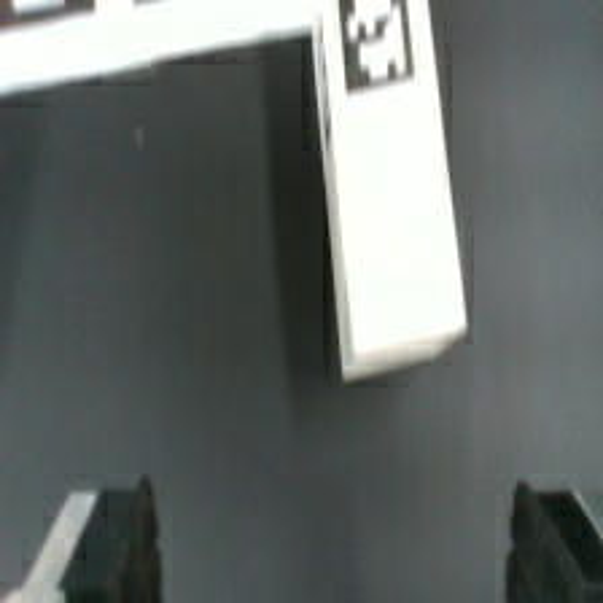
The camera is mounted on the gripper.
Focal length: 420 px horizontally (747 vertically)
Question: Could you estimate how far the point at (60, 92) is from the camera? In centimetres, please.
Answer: ~14.9 centimetres

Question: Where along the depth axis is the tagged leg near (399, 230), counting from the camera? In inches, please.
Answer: ~4.6 inches

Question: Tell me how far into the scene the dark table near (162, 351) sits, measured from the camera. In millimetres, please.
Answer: ~139 millimetres

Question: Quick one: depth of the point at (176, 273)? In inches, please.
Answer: ~5.6 inches

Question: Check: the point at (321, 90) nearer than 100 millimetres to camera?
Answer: No

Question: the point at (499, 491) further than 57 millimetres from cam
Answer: Yes

